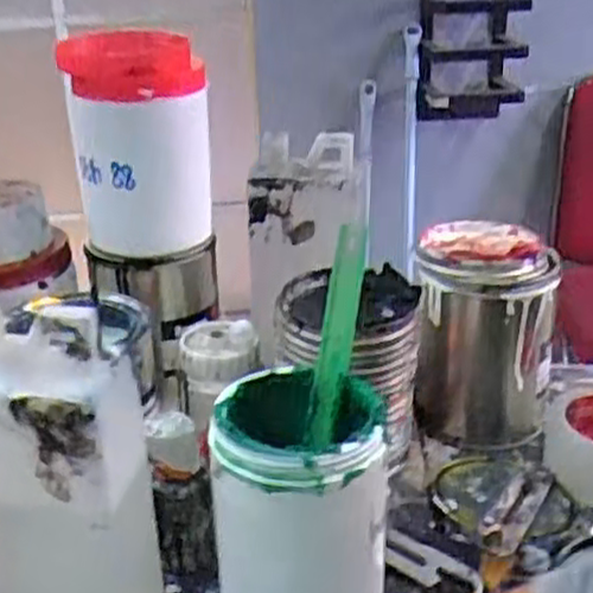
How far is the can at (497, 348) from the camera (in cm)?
72.1
